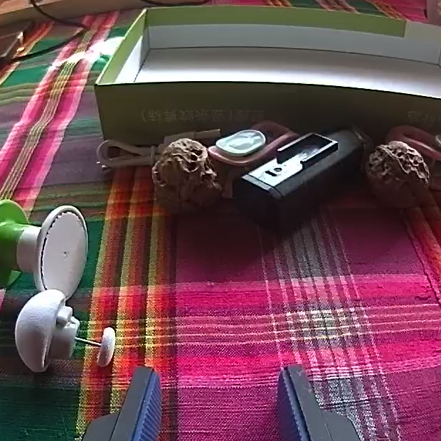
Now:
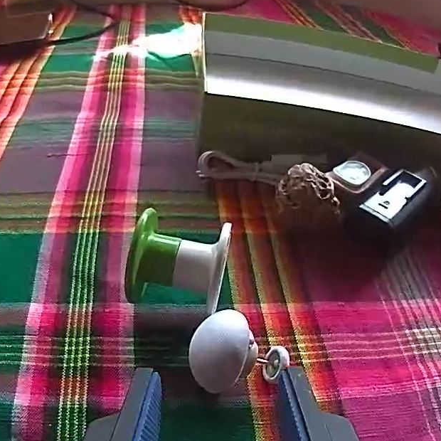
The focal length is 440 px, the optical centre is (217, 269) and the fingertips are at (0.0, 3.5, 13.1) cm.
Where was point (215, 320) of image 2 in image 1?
[31, 303]
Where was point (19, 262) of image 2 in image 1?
out of view
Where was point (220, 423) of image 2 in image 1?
[49, 403]
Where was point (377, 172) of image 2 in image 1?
[277, 139]
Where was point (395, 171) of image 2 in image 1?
[301, 135]
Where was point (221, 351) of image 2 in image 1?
[28, 331]
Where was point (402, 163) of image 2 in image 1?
[319, 127]
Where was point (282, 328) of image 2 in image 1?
[134, 312]
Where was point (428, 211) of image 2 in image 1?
[347, 177]
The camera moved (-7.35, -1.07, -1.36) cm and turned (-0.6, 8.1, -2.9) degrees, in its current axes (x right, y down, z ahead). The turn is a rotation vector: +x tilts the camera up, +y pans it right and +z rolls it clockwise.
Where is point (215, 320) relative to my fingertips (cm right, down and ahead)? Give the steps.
Same point in image 1: (31, 303)
Lens distortion: significant, but it mostly cancels in the depth
Without the rotation = (31, 303) rotated by (0.6, -8.1, 2.9) degrees = (-49, 289)
Parallax in x = -49 - 215 = -264 px
Pixels from centre = -49 - 217 = -266 px
Depth = (focal length × move right - pixels from centre × move ahead) / parallax = (440 × (-7.35) - (-266) × (-1.36)) / (-264) = (-3234 - 361.76) / (-264) = -3595.76 / (-264) = 13.6 cm
Right of the camera = (x - centre x) × depth / focal length = (215 - 217) × 13.6 / 440 = -0.1 cm
Down from the camera = (y - centre y) × depth / focal length = (320 - 269) × 13.6 / 440 = 1.6 cm
From the fingertips = (right, down, depth) - fingertips = (-0.1, 1.6, 13.6) - (0.0, 3.5, 13.1) = (-0.1, -1.9, 0.5) cm
Is that point where the fingertips would close? maybe
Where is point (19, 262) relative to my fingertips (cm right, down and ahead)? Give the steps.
Same point in image 1: out of view, so can't triangulate
Estimated depth ≈ 16.2 cm
Right of the camera ≈ -7.8 cm
Down from the camera ≈ -0.3 cm
From the fingertips = (right, down, depth) - fingertips = (-7.8, -0.3, 16.2) - (0.0, 3.5, 13.1) = (-7.8, -3.8, 3.1) cm
Is that point where the fingertips would close? no
